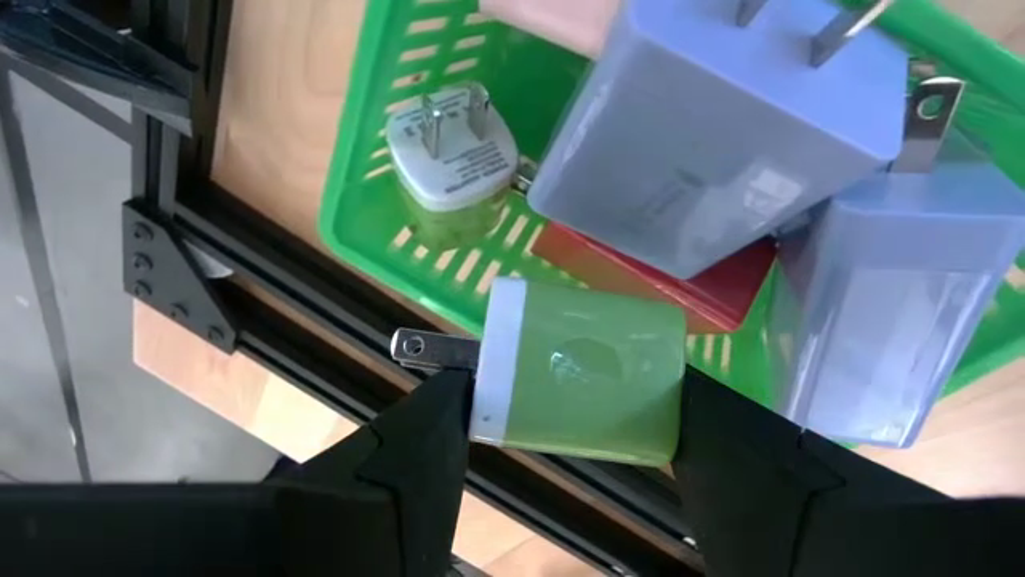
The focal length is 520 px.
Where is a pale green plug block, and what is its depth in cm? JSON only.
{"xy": [449, 161], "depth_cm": 12.9}
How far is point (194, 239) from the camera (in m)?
0.220
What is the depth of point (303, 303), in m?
0.226
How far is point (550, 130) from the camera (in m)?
0.163
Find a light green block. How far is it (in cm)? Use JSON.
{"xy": [580, 382], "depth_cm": 9.4}
